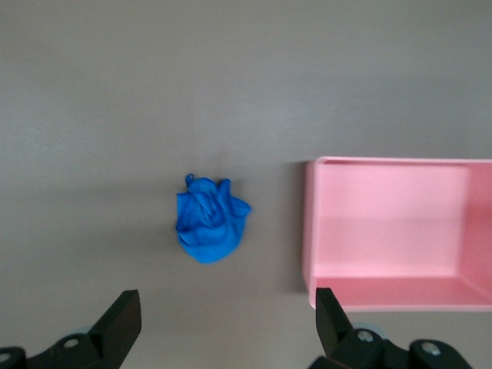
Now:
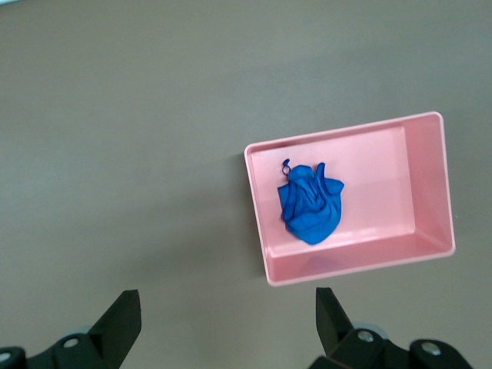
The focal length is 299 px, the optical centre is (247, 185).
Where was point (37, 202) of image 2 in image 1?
[62, 171]
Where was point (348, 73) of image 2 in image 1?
[425, 101]
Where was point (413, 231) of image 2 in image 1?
[454, 276]
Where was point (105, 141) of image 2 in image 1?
[154, 120]
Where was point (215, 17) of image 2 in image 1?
[302, 12]
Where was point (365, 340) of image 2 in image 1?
on the gripper
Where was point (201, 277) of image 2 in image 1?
[226, 284]
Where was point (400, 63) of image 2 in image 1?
[479, 102]
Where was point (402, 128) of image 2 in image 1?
[467, 170]
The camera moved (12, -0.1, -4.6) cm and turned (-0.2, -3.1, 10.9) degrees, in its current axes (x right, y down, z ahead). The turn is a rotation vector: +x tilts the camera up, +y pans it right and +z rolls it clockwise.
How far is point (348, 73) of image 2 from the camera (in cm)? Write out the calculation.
Same point in image 1: (425, 101)
Lens distortion: small
With the camera's turn undone = (425, 101) rotated by (0.2, 3.1, -10.9) degrees = (428, 62)
Parallax in x = 428 - 348 = 80 px
Pixels from centre = 428 - 247 = 181 px
Depth = (focal length · move right - pixels from centre · move ahead) / parallax = (299 · 12 - 181 · (-4.6)) / 80 = (3588 - (-832.6)) / 80 = 4420.6 / 80 = 55.3 cm
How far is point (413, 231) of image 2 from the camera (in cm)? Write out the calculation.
Same point in image 1: (454, 276)
Lens distortion: small
With the camera's turn undone = (454, 276) rotated by (0.2, 3.1, -10.9) degrees = (493, 235)
Parallax in x = 493 - 413 = 80 px
Pixels from centre = 493 - 247 = 246 px
Depth = (focal length · move right - pixels from centre · move ahead) / parallax = (299 · 12 - 246 · (-4.6)) / 80 = (3588 - (-1131.6)) / 80 = 4719.6 / 80 = 59.0 cm
